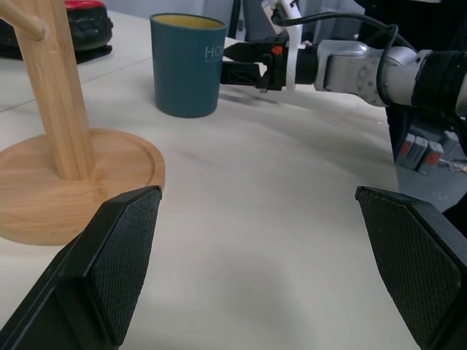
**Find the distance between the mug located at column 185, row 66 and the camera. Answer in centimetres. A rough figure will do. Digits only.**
30

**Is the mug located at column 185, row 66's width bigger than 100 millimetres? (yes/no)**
No

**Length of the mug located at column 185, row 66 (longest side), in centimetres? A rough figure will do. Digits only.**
12

